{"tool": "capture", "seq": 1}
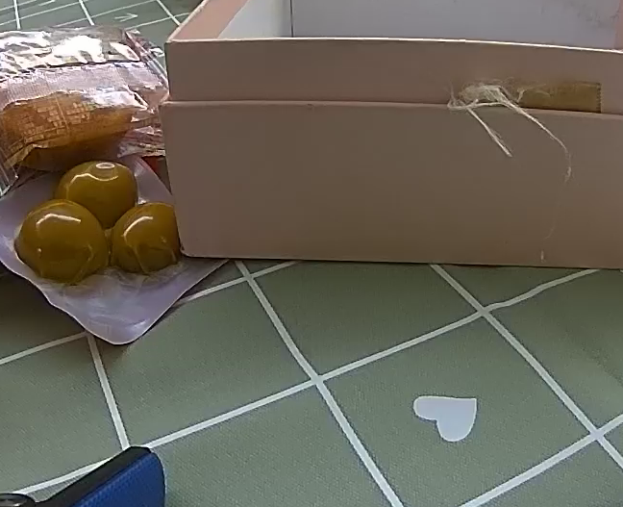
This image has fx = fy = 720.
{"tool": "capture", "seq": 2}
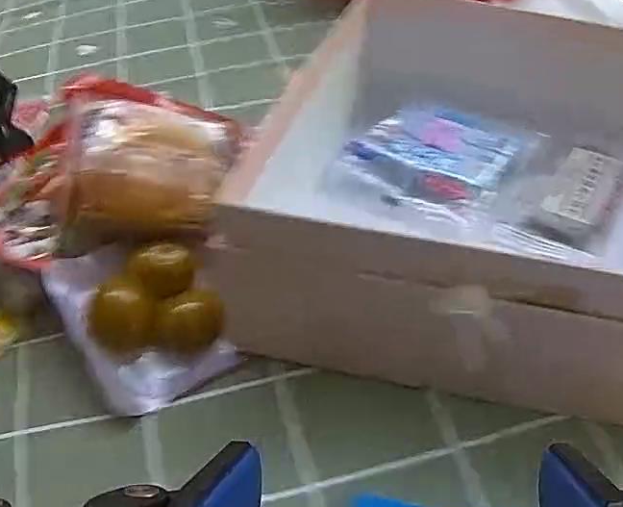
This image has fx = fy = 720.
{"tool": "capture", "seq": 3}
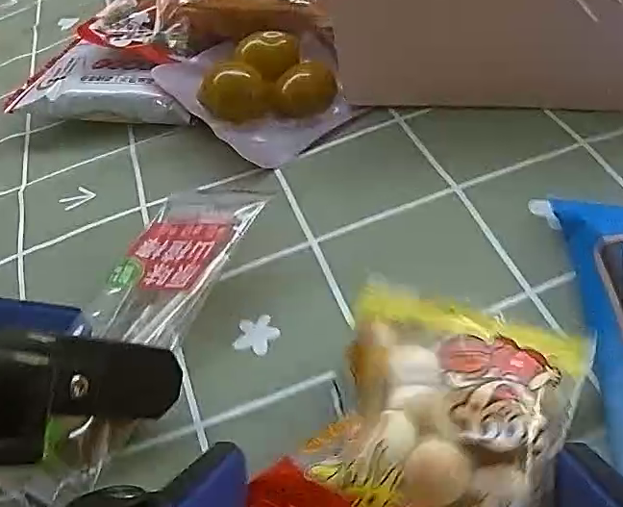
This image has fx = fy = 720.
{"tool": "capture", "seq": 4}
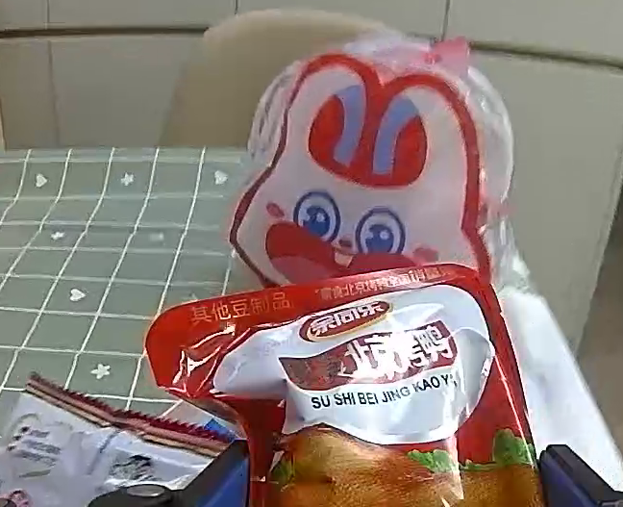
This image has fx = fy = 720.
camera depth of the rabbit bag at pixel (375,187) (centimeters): 48.9
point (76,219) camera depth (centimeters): 68.0
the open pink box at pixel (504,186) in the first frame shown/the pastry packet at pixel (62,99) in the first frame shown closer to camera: open pink box
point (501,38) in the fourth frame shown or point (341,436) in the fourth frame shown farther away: point (501,38) in the fourth frame shown
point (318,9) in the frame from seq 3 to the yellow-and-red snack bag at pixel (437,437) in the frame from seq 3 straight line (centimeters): 21.8
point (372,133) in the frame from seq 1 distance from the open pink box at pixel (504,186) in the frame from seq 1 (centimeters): 3.9
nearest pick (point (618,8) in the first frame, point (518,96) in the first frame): point (518,96) in the first frame
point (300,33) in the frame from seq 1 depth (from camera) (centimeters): 35.7
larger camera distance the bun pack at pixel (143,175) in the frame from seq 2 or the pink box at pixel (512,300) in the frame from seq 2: bun pack
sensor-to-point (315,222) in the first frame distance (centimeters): 20.5
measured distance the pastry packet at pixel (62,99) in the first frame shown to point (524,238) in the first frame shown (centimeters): 16.0
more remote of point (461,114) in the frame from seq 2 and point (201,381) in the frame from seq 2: point (461,114) in the frame from seq 2
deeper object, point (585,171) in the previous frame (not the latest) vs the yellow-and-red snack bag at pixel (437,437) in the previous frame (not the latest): point (585,171) in the previous frame (not the latest)
